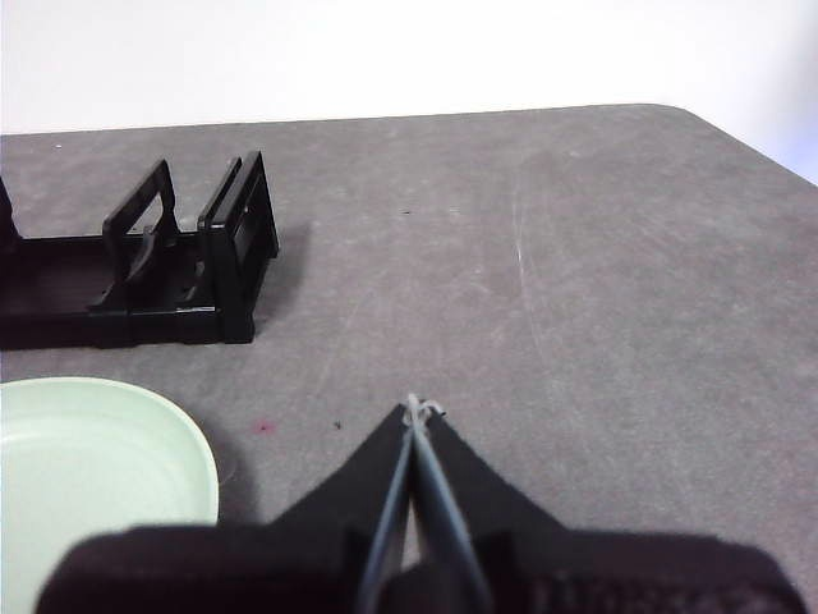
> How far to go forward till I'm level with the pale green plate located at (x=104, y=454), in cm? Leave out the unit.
11.5
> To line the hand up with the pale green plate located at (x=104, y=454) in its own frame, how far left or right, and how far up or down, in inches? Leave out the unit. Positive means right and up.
(-5.9, -3.7)
